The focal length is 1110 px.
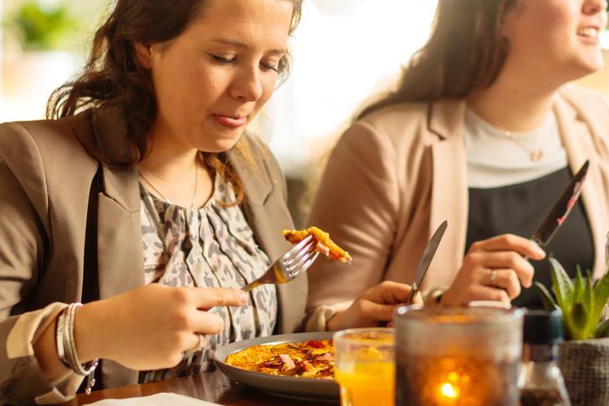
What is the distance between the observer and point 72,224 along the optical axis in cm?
143

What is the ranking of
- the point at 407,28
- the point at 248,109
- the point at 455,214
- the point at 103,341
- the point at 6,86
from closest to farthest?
the point at 103,341, the point at 248,109, the point at 455,214, the point at 407,28, the point at 6,86

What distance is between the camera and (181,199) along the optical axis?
166cm

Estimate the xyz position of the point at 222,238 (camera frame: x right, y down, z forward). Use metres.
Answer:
(-0.12, 0.05, 1.68)

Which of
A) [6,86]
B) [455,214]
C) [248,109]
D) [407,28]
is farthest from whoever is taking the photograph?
[6,86]

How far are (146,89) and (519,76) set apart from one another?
0.88 m

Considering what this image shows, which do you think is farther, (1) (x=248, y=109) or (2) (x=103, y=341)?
(1) (x=248, y=109)

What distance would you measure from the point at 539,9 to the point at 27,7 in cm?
679

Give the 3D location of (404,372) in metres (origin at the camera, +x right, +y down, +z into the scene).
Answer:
(0.09, 0.15, 1.00)

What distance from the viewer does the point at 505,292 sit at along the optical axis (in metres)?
1.35

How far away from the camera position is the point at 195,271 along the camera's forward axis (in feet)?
5.24

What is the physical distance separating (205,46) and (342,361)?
62 centimetres

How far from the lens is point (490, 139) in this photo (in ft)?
7.36

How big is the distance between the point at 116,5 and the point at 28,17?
22.8 feet

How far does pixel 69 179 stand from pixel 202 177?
0.32 meters

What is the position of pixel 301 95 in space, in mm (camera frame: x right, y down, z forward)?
(-18, -682, 7067)

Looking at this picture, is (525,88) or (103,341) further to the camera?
(525,88)

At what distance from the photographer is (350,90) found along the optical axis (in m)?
6.86

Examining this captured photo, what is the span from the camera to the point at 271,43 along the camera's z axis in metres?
1.58

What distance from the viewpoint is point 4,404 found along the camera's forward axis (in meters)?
1.22

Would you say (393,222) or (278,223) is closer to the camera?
(278,223)

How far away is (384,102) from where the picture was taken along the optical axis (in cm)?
229

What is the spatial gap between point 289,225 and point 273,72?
1.04 feet
